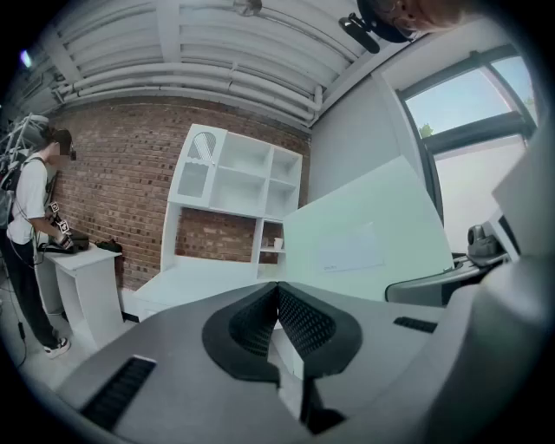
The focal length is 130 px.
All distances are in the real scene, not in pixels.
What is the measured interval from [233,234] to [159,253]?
741 millimetres

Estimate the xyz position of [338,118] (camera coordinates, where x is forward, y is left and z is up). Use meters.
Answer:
(1.155, -0.685, 1.135)

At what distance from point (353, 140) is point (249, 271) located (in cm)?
155.3

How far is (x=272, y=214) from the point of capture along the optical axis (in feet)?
4.226

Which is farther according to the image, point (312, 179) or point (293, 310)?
point (312, 179)

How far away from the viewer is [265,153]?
3.810ft

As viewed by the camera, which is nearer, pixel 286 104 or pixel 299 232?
pixel 299 232

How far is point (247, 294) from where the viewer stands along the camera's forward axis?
0.277ft

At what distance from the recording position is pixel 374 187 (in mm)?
144

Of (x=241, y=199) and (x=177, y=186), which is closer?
(x=177, y=186)

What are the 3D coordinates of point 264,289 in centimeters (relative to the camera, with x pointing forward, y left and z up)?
(9.5, 0.9, -5.4)

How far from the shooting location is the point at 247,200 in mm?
1203

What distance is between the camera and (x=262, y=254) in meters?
1.261

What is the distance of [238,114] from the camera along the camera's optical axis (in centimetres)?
123.6

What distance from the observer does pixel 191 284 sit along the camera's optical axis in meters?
0.780

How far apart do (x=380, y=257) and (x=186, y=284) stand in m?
1.052

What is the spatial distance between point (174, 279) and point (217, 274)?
35.6cm
